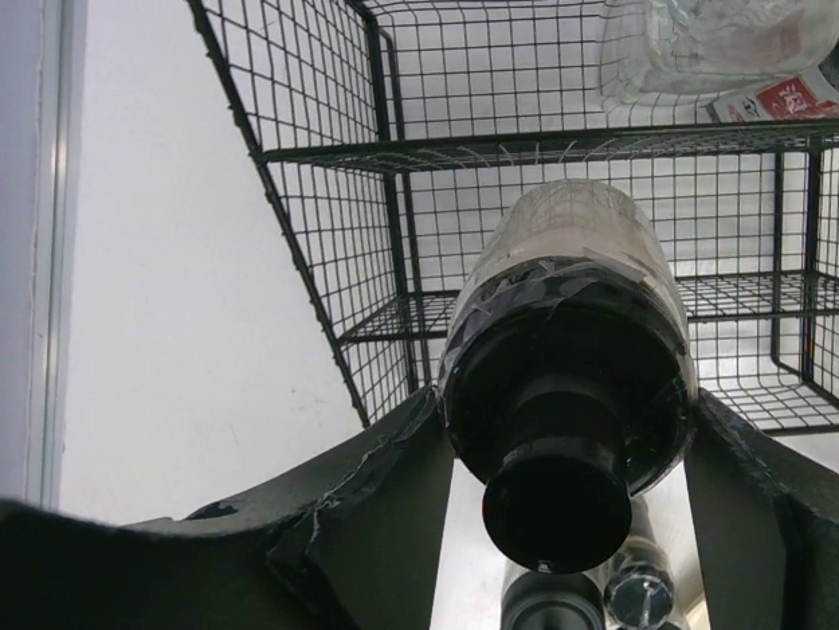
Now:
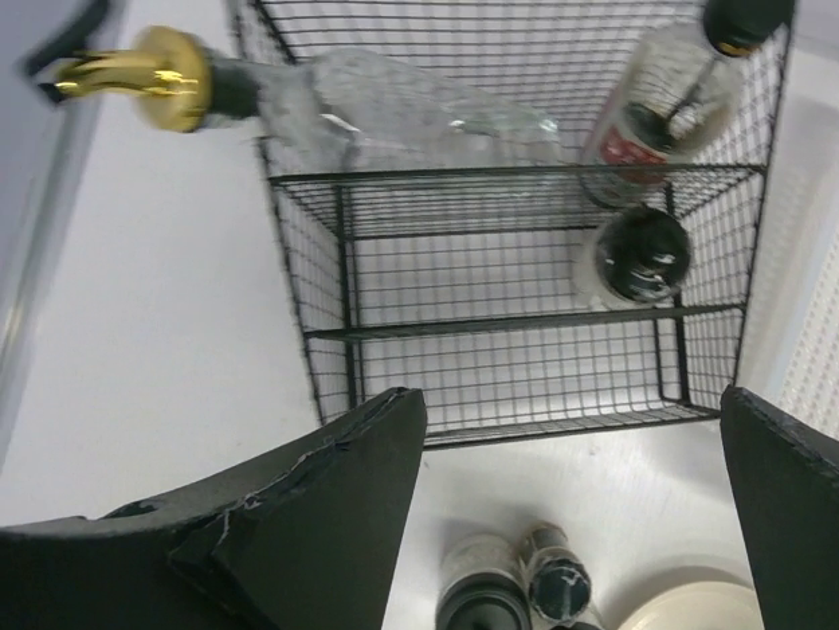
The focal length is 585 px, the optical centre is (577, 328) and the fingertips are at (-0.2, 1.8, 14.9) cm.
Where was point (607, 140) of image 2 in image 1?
[778, 91]
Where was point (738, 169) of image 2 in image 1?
out of view
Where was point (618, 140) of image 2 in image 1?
[795, 91]
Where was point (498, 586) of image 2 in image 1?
[569, 589]
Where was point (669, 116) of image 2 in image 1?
out of view
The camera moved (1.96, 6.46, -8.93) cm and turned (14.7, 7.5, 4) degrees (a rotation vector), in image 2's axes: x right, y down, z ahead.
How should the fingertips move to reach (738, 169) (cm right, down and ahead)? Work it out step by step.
Match in image 1: out of view, so can't triangulate
Estimated depth ~ 31.9 cm
Right of the camera = (x - centre x) * depth / focal length = (738 - 577) * 31.9 / 585 = 8.8 cm
Down from the camera = (y - centre y) * depth / focal length = (169 - 328) * 31.9 / 585 = -8.7 cm
Offset = (right, down, depth) - fingertips = (8.8, -8.7, 31.9) - (-0.2, 1.8, 14.9) = (9.0, -10.5, 17.0) cm
Between the fingers? no
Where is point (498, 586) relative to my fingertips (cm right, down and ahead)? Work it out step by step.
Match in image 1: (569, 589)
Lens distortion: small
Corrected for the turn = (569, 589) rotated by (-14.7, -7.5, -4) degrees = (511, 804)
Disparity in y = 804 - 586 = 218 px
Pixels from centre = 804 - 328 = 476 px
Depth = (focal length * move down - pixels from centre * move ahead) / disparity = (585 * 6.46 - 476 * (-8.93)) / 218 = (3779.1 - (-4250.68)) / 218 = 8029.78 / 218 = 36.8 cm
Right of the camera = (x - centre x) * depth / focal length = (498 - 577) * 36.8 / 585 = -5.0 cm
Down from the camera = (y - centre y) * depth / focal length = (586 - 328) * 36.8 / 585 = 16.2 cm
Offset = (right, down, depth) - fingertips = (-5.0, 16.2, 36.8) - (-0.2, 1.8, 14.9) = (-4.8, 14.4, 21.9) cm
Between the fingers? no
